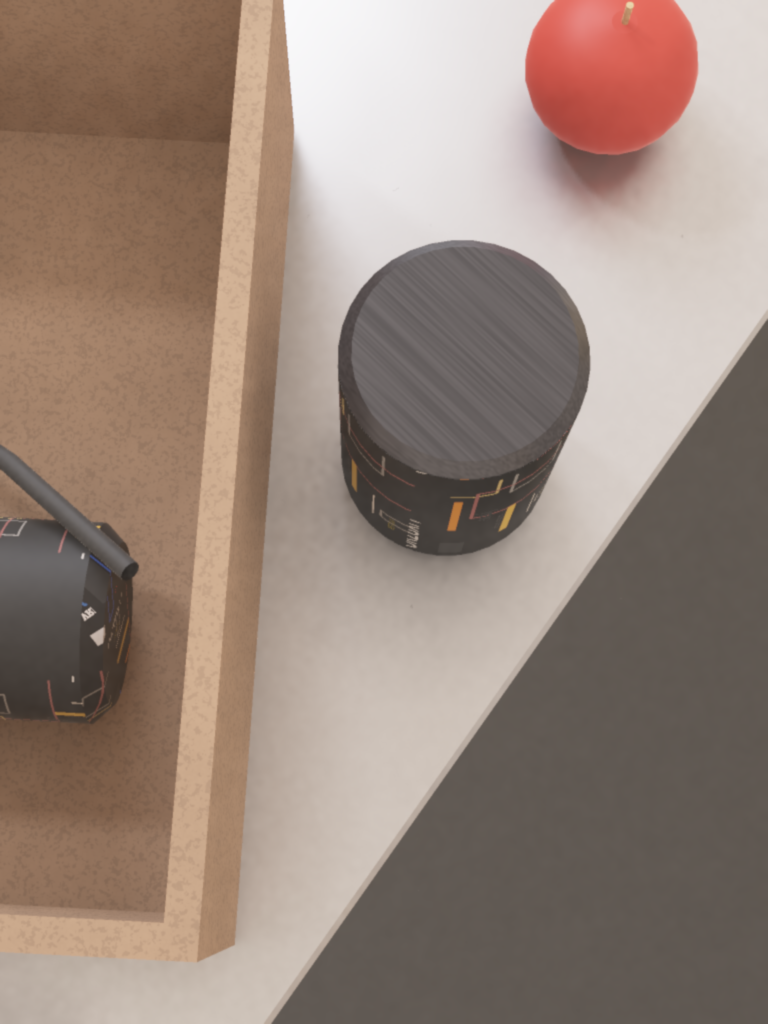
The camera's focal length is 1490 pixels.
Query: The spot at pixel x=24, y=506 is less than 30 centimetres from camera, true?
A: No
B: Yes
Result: A
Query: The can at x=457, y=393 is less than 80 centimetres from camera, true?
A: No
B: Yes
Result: B
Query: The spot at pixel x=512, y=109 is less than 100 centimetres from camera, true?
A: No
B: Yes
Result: B
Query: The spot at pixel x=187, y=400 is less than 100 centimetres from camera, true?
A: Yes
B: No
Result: A
